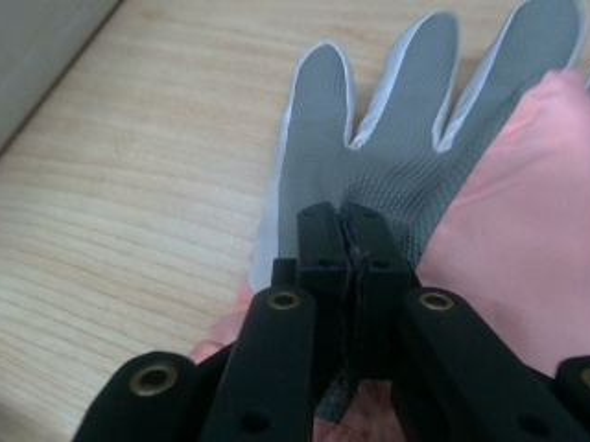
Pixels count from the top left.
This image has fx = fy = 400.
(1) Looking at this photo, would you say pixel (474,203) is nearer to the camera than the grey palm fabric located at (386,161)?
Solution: Yes
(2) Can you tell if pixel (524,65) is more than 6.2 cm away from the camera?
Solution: Yes
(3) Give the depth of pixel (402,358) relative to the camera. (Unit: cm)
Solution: ~7.3 cm
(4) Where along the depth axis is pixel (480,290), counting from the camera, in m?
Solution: ~0.106 m
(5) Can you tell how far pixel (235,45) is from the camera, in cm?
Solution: ~20.2 cm
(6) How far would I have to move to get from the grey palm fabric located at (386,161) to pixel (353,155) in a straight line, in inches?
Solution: ~0.5 in
